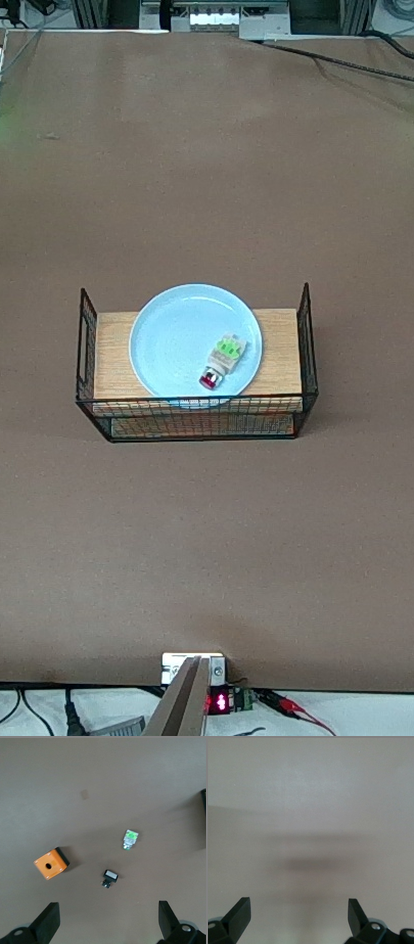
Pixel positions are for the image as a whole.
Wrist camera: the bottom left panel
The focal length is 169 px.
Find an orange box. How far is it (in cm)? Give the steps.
Position in the image: (50, 863)
Edge pixels: (45, 853), (58, 873)
Size in the image = sqrt((58 - 45)^2 + (873 - 853)^2) = 24 px
Real size ≈ 7.7 cm
Distance = focal length * real size / size in the image = 169 * 7.7 / 24 = 54.2 cm
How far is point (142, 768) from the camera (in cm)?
51.6
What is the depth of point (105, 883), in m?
0.61
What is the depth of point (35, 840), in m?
0.60
